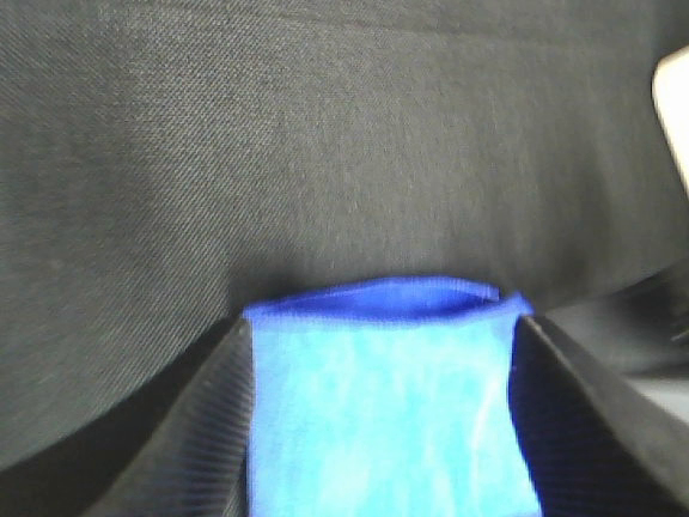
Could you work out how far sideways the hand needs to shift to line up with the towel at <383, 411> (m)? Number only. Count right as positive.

0.003

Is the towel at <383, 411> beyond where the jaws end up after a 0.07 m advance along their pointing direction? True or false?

true

